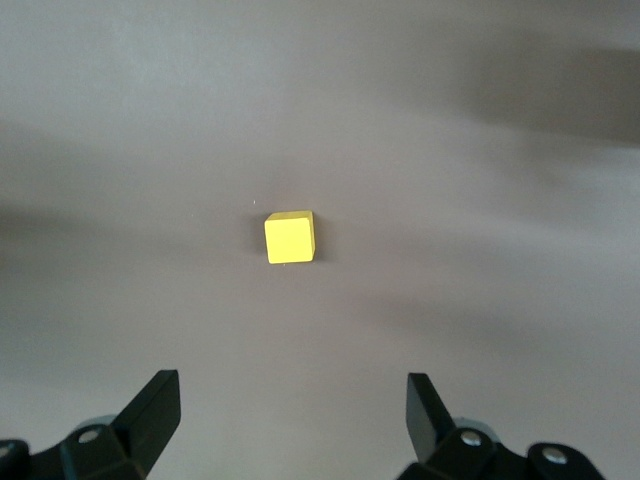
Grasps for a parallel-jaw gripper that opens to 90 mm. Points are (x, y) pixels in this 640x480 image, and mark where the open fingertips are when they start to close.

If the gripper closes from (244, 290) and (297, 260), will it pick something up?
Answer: No

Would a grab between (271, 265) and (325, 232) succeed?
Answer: Yes

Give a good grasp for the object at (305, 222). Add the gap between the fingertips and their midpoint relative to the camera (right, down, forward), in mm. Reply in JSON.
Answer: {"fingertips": [[262, 236], [322, 232]], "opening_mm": 71, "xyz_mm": [-35, -8, 453]}

